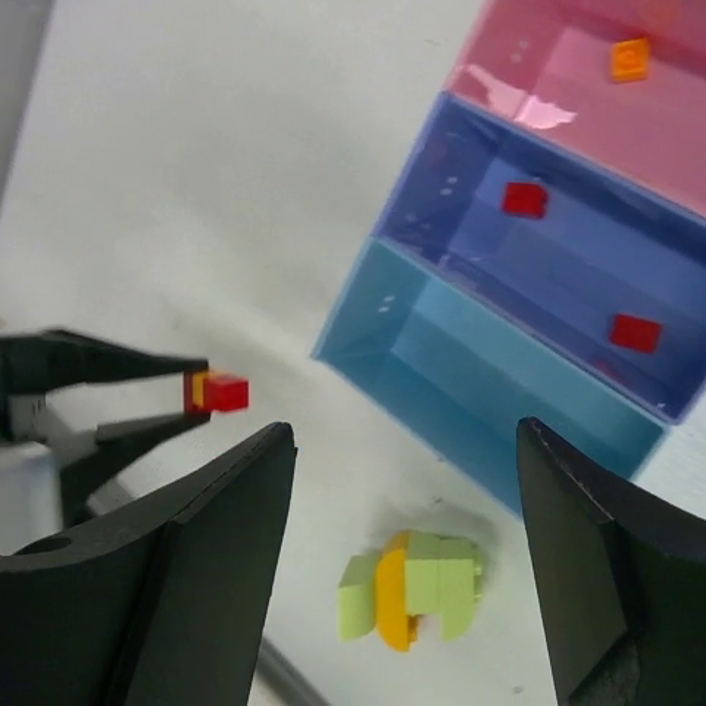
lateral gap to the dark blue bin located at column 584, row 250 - Right 91 mm
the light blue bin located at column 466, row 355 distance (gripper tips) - 200 mm
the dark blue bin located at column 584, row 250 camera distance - 310 mm
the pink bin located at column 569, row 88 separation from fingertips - 243 mm
